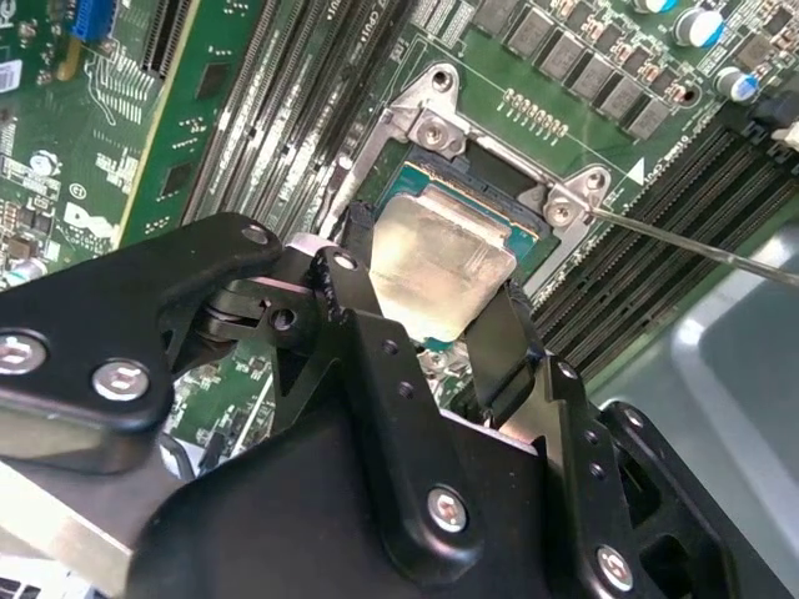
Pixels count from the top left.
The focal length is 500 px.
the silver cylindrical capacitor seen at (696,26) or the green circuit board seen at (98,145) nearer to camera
silver cylindrical capacitor
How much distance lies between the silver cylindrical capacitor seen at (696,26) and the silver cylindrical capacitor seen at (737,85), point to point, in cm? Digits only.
2.0
